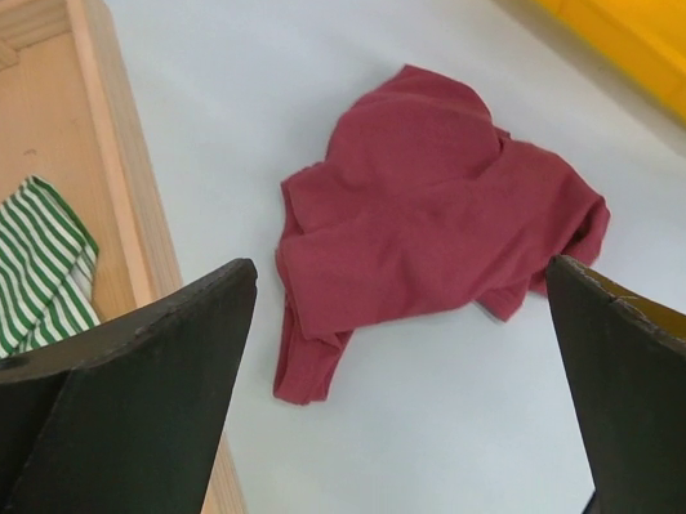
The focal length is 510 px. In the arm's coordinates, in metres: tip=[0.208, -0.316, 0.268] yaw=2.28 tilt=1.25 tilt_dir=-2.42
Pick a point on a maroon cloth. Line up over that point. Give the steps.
Maroon cloth: pixel (428, 214)
Going straight down, the gripper lands at: (423, 350)
Error right in the picture ≈ 0.008 m
Error up in the picture ≈ 0.087 m
Picture right, in the arm's axes = (cos(yaw), sin(yaw)) = (cos(2.28), sin(2.28)) = (-0.651, 0.759)
Picture up, in the arm's axes = (-sin(yaw), cos(yaw)) = (-0.759, -0.651)
Move = error right × picture right + error up × picture up = 0.008 × (-0.651, 0.759) + 0.087 × (-0.759, -0.651) = (-0.071, -0.051) m
Target = tip + move = (0.208, -0.316) + (-0.071, -0.051) = (0.137, -0.367) m
Distance to move = √((-0.071)² + (-0.051)²) = 0.087 m
Lined up before the move (within 0.02 m)? 0.087 ≥ 0.02, so no
